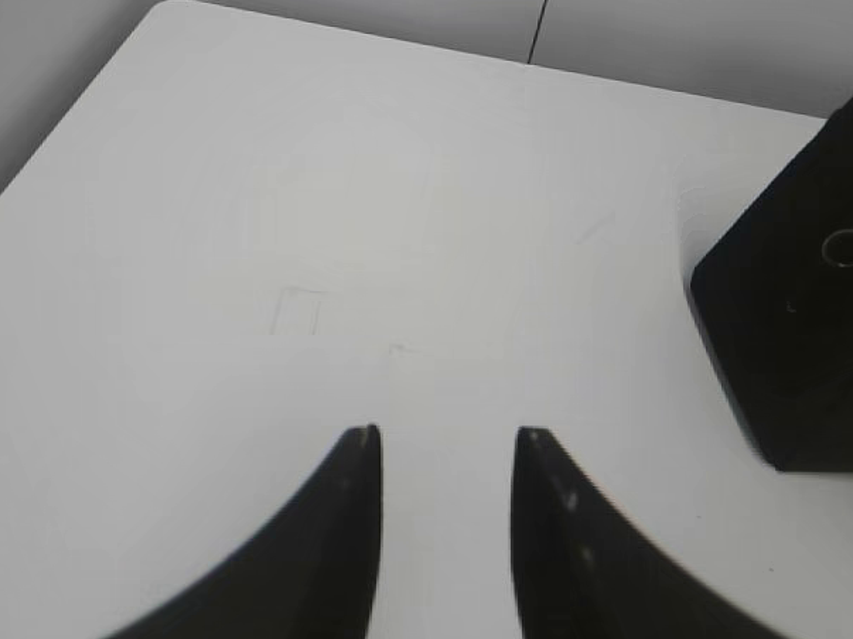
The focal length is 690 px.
The Euclidean distance from the gripper fingertips to the bag at [809, 314] is 33.2 cm.
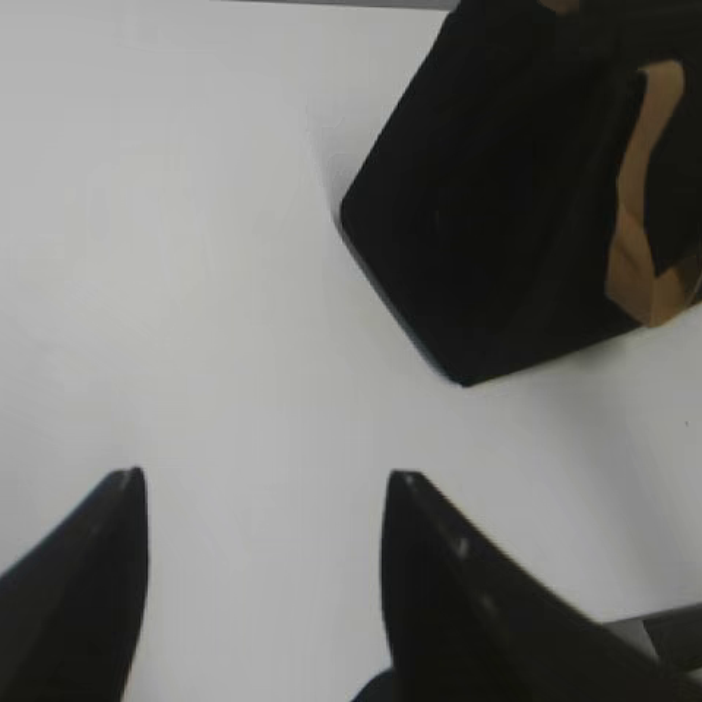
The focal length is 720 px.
The Euclidean distance from the gripper fingertips to the bag at [515, 192] is 27.4 cm.
